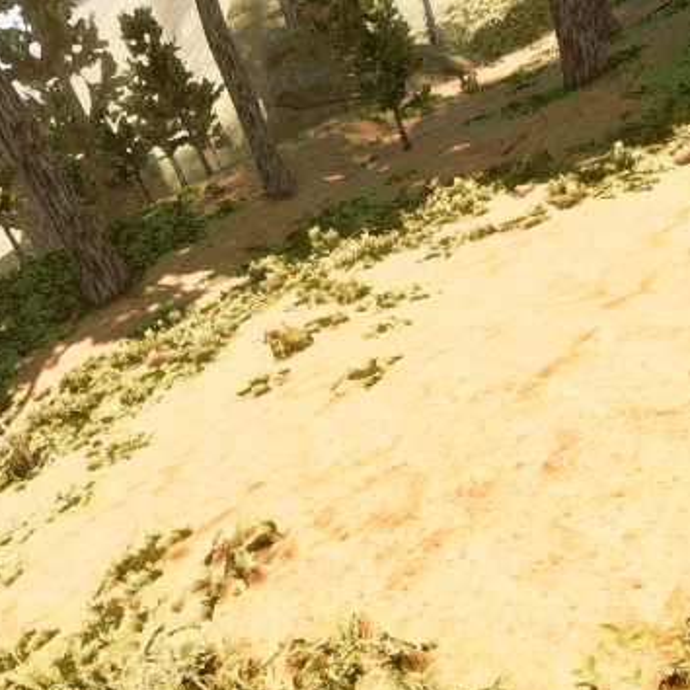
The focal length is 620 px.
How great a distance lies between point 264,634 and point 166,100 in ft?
77.1

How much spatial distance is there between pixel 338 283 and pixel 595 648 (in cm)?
906

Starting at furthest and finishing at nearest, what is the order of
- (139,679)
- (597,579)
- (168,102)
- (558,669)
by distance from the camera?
(168,102), (139,679), (597,579), (558,669)

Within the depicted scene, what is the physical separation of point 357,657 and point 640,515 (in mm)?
1686

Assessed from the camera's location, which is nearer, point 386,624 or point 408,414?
point 386,624

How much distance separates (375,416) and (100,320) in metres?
10.9

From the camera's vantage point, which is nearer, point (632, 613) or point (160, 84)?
point (632, 613)

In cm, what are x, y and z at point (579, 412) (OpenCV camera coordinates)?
(163, 50, 447)

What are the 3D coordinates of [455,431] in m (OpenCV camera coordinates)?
(0.83, 0.69, 4.81)

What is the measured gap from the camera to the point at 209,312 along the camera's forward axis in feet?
41.7

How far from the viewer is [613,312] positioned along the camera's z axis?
20.4 feet

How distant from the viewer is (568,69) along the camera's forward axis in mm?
17122

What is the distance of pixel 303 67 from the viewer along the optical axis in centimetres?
2781

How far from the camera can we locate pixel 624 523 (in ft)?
10.9

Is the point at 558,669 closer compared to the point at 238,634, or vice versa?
the point at 558,669

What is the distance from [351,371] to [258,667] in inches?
158

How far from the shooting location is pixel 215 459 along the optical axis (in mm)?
6317

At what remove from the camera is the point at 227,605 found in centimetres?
381

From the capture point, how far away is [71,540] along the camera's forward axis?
19.8 ft

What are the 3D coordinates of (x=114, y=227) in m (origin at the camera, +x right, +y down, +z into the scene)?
(-7.17, -3.53, 19.46)

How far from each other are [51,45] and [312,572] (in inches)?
1441

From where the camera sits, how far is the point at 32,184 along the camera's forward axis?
48.9ft

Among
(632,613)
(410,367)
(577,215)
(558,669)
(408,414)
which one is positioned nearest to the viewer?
(558,669)
